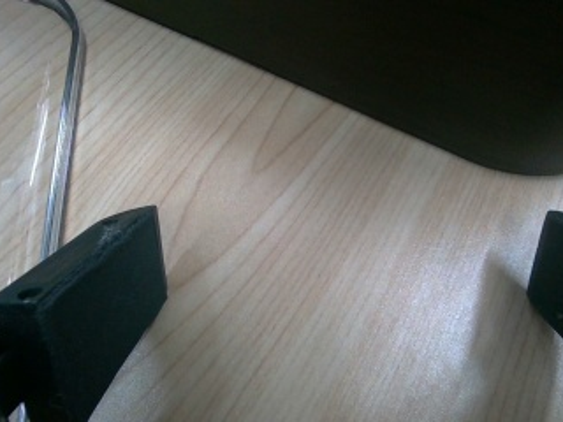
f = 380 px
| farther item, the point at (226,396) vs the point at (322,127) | the point at (322,127) |
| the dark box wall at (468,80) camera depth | 85 millimetres |
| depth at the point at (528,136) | 89 millimetres |
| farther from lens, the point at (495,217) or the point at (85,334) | the point at (495,217) |
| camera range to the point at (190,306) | 96 millimetres |
